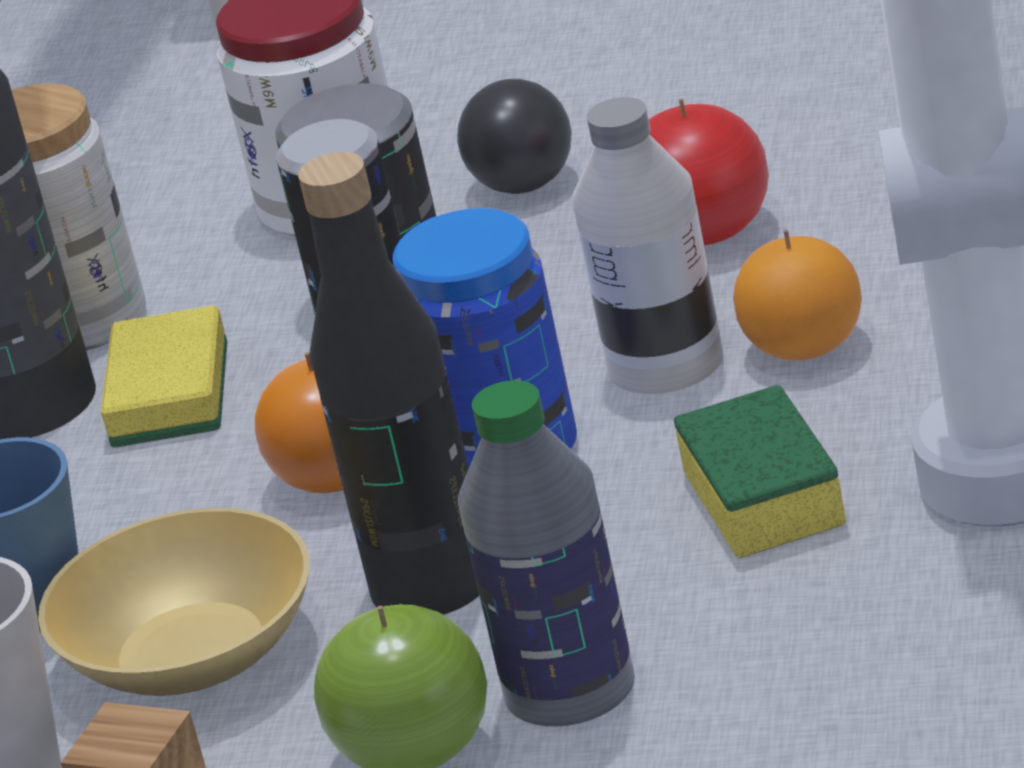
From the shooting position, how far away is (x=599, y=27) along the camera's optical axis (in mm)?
2352

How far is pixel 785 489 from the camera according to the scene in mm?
1845

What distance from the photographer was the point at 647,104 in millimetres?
2259

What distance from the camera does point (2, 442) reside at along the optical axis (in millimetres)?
1925

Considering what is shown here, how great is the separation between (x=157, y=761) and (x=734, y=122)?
538mm

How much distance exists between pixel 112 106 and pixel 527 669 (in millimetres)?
735

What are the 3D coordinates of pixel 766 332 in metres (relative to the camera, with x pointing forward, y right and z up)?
(1.969, 0.128, 0.026)

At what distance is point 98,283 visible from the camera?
211.8cm

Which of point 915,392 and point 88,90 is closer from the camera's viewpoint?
point 915,392

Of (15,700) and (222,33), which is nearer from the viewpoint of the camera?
(15,700)

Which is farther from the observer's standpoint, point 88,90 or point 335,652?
point 88,90

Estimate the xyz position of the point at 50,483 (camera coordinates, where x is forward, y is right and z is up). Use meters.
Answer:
(1.925, -0.226, -0.049)

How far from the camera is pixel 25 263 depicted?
6.658 feet

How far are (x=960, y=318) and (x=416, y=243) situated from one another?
0.922ft

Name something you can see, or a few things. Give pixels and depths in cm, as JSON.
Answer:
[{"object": "sponge", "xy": [760, 471], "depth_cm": 185.8}]

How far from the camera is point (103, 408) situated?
2.038 metres

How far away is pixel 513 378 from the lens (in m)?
1.912

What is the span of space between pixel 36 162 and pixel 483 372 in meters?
0.314
